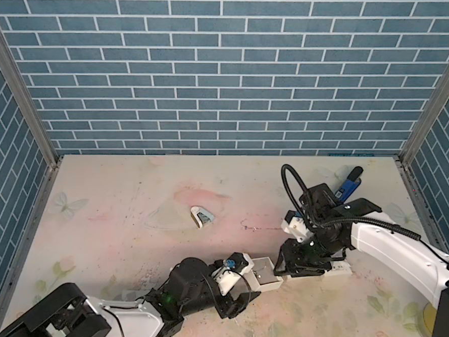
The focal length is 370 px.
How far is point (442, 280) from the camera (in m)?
0.485
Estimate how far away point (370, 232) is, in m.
0.598
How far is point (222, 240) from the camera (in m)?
1.035
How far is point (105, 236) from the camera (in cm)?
104.8
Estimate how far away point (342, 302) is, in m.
0.929
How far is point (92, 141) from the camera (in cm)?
122.7
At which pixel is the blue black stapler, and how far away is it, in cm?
(353, 181), 111.9 cm
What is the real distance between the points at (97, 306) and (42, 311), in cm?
6.8
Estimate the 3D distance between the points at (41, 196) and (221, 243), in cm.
61.0
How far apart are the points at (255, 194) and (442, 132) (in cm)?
57.6
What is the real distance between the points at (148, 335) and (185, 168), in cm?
67.0
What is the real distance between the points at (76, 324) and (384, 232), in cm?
47.4
